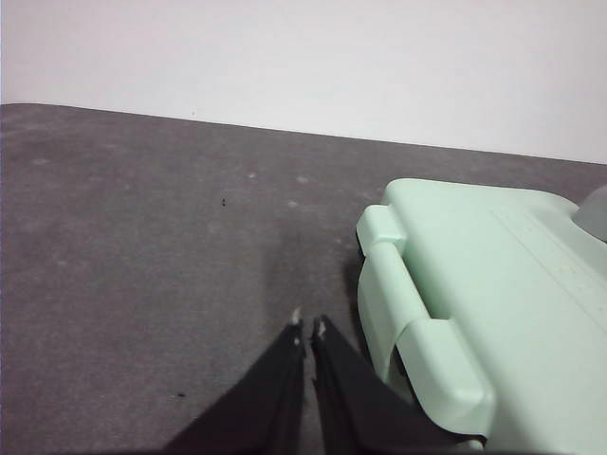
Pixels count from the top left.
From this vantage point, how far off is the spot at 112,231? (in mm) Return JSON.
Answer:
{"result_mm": 382}
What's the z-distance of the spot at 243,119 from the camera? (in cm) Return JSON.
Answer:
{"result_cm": 69.4}
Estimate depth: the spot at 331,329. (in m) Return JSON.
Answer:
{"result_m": 0.109}
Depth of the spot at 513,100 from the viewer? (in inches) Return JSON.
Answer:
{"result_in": 28.5}
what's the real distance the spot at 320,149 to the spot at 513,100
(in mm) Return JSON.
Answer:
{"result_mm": 346}
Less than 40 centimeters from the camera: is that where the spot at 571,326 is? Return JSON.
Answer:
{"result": true}
